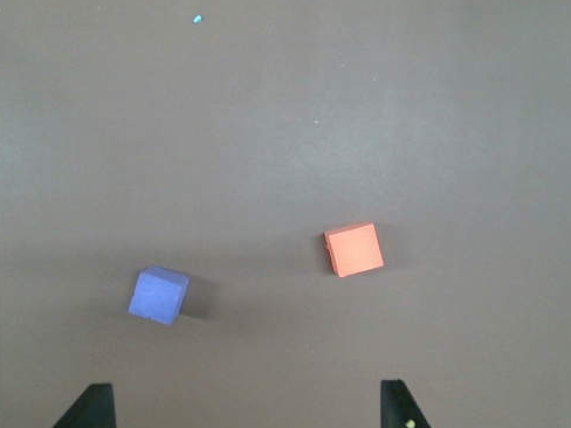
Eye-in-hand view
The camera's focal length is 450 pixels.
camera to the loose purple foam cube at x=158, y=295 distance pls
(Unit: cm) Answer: Depth: 60.7 cm.
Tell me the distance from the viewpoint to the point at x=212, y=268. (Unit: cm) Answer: About 66.4 cm.
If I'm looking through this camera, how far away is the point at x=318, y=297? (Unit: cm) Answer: It's roughly 66.8 cm from the lens.
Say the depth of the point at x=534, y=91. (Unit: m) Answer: Around 0.651 m.
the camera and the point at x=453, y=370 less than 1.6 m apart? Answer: yep
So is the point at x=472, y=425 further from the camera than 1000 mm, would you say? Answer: nope
